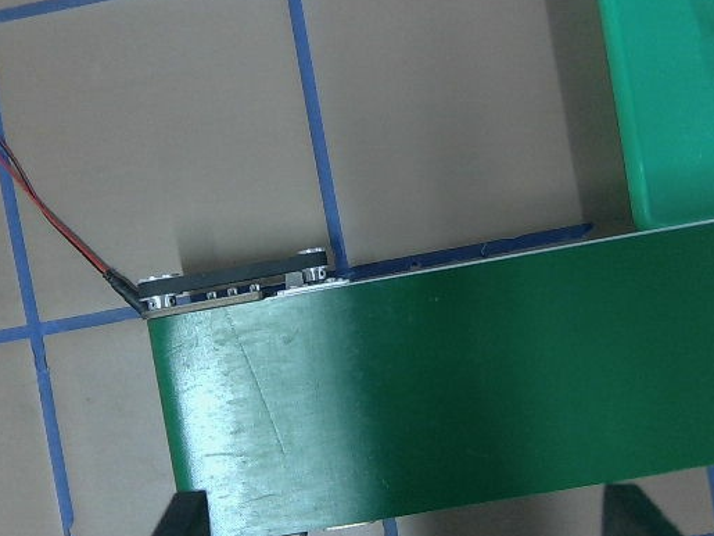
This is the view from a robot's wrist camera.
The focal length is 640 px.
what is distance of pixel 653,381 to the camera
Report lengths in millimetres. 403
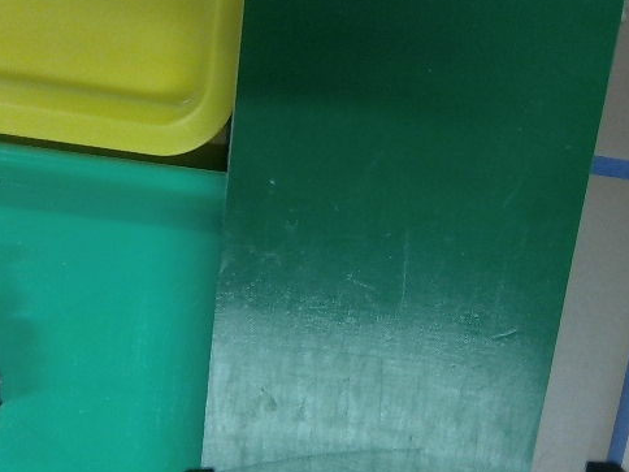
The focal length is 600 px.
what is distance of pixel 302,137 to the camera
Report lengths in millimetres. 248
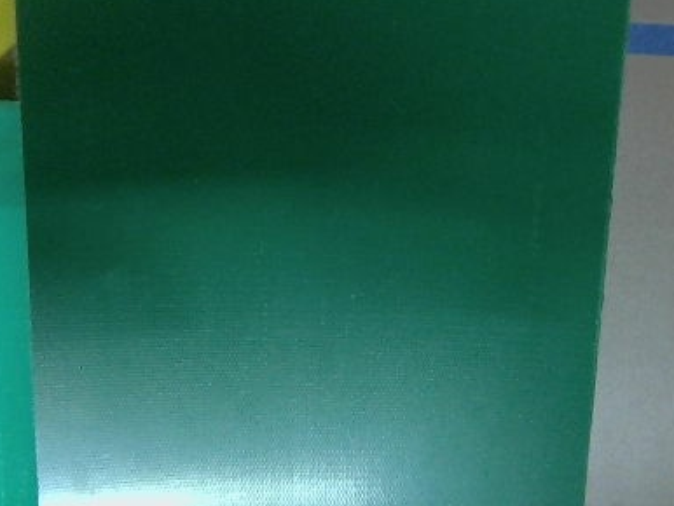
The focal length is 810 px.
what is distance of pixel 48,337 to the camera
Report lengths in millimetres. 210
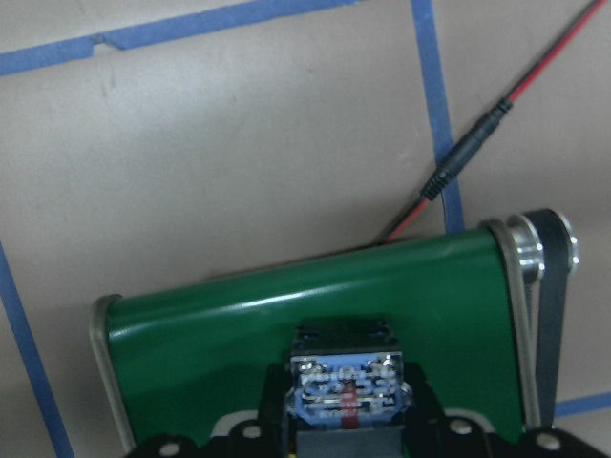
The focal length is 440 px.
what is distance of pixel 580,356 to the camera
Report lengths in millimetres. 249
